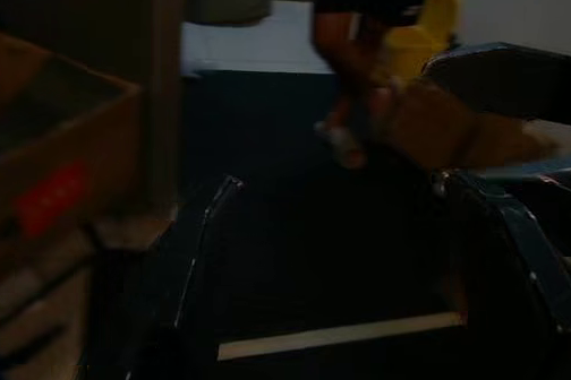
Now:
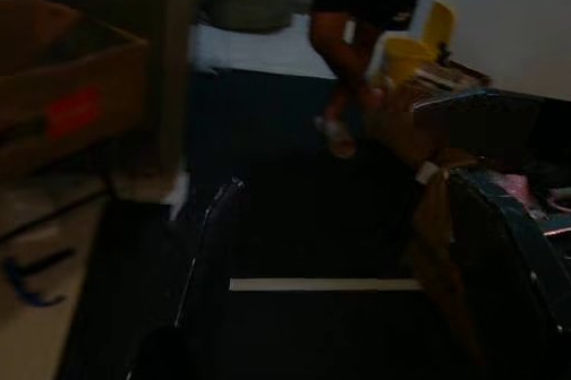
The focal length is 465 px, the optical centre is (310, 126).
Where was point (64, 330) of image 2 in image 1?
out of view
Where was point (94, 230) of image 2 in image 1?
[86, 295]
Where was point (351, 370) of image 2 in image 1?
out of view
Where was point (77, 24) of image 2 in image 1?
[43, 67]
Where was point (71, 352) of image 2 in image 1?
out of view
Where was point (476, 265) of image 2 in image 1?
on the gripper
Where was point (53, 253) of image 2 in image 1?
[40, 334]
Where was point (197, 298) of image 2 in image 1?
on the gripper
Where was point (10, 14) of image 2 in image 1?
out of view
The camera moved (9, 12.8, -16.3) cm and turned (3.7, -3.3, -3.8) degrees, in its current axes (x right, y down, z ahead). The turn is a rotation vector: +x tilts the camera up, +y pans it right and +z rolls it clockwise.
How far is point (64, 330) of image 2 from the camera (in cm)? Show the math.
Same point in image 1: out of view, so can't triangulate
Estimated depth ≈ 89.0 cm
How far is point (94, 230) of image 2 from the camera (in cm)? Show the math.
Same point in image 1: (86, 295)
Lens distortion: small
Without the rotation = (86, 295) rotated by (-3.7, 3.3, 3.8) degrees = (102, 310)
Parallax in y = 310 − 230 = 80 px
Pixels from centre = 310 − 126 = 184 px
Depth = (focal length × move down − pixels from centre × move ahead) / parallax = (465 × 12.8 − 184 × (-16.3)) / 80 = (5952 − (-2999.2)) / 80 = 8951.2 / 80 = 111.9 cm
